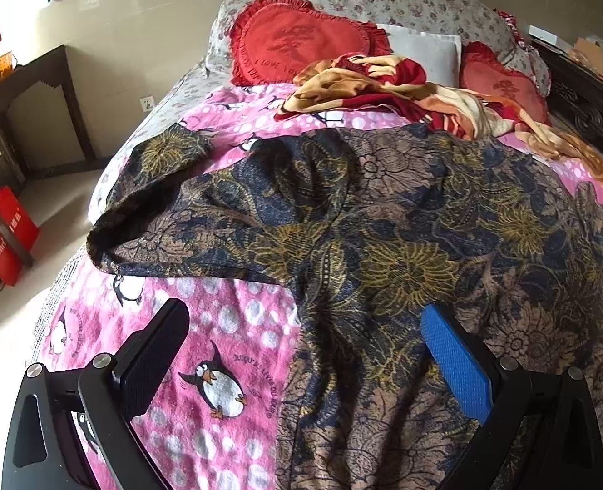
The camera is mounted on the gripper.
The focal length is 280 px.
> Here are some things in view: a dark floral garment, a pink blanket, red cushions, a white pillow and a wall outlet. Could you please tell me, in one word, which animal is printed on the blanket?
Penguin
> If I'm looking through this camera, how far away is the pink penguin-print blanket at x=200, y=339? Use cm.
That's 20.5 cm.
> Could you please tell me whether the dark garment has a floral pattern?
Yes, it does.
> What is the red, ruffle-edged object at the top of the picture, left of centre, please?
A heart-shaped cushion
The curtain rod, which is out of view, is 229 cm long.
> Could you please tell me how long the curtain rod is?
The curtain rod is 229 cm long.
